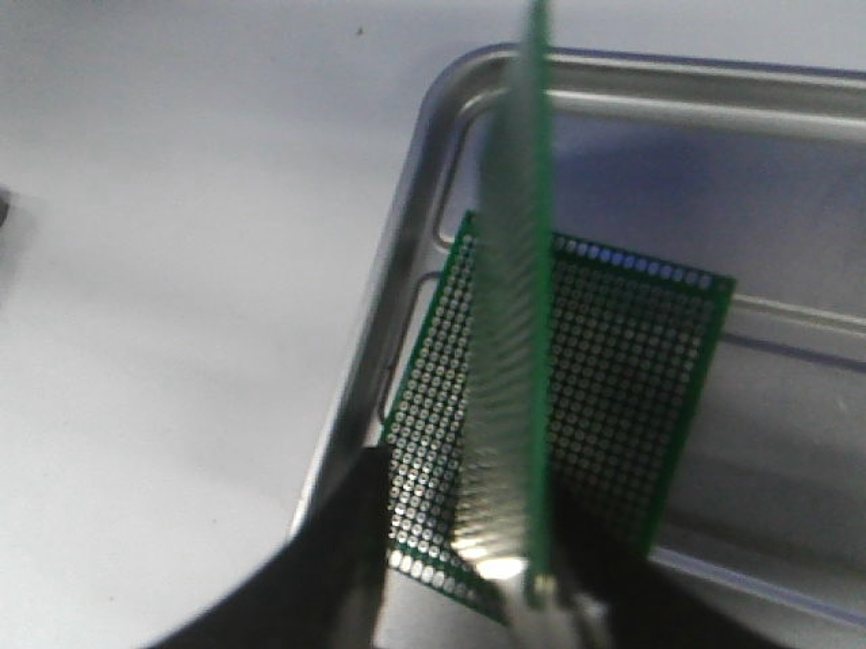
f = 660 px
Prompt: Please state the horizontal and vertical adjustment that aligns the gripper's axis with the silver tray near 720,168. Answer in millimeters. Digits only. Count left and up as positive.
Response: -59, 49

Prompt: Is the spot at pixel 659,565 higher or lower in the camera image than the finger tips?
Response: lower

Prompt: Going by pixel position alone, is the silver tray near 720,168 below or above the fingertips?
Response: above

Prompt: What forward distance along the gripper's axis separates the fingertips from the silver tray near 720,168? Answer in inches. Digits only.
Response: 1.9

